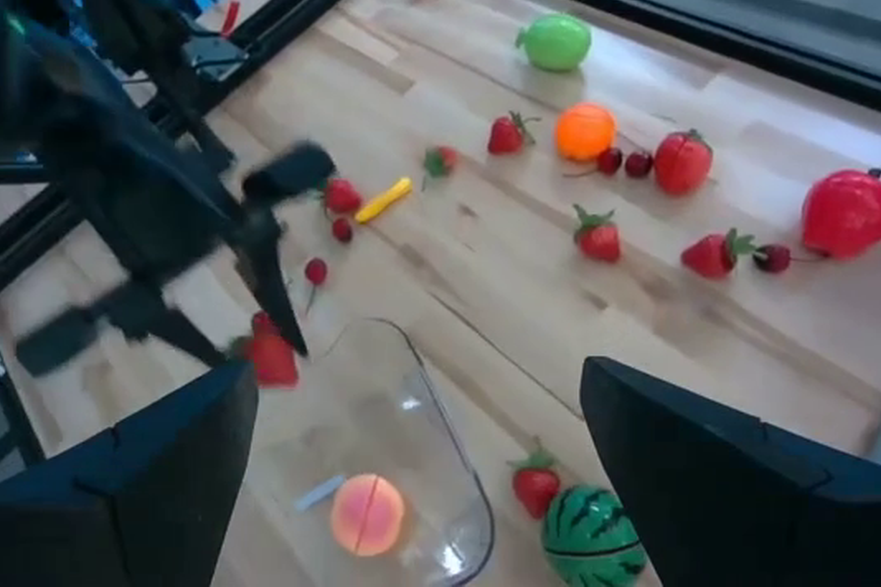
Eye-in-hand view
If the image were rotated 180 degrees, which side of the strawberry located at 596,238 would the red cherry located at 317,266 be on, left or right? right
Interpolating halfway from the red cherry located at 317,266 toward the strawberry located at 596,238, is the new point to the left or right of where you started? right
